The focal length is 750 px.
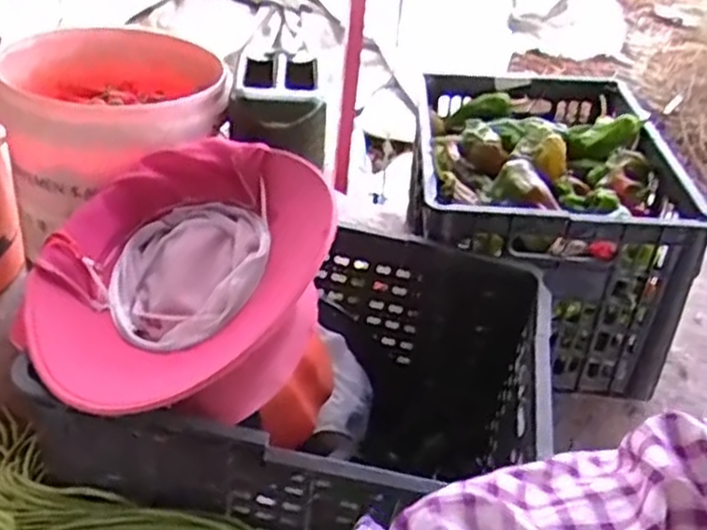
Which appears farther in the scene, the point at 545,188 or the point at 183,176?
the point at 545,188

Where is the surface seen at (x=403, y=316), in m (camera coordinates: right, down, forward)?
(0.065, 0.067, 0.985)

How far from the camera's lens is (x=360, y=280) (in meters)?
0.96

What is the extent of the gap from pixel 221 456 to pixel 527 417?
30.4 centimetres

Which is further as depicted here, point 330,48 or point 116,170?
point 330,48

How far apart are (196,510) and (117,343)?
0.18 meters

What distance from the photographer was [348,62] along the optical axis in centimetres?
174.8

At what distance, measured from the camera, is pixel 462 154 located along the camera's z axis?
1.17 metres

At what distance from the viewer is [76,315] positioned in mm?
730

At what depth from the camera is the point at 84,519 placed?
731 mm

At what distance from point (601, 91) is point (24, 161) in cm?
99.4

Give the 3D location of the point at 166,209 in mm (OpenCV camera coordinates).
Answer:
(-216, -64, 857)

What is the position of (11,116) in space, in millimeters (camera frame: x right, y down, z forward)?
(-399, -173, 864)

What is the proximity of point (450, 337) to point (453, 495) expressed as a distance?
69.8 cm

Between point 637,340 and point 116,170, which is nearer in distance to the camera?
point 116,170

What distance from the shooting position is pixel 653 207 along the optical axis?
1.10 meters

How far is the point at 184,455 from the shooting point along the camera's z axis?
0.69m

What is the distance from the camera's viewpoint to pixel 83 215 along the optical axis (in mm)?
805

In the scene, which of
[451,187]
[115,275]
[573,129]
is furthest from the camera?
[573,129]

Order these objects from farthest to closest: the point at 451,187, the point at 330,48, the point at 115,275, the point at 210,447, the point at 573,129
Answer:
1. the point at 330,48
2. the point at 573,129
3. the point at 451,187
4. the point at 115,275
5. the point at 210,447

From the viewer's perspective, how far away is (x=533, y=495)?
32.6cm

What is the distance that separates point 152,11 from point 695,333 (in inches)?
79.15

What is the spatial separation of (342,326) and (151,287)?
0.23 meters
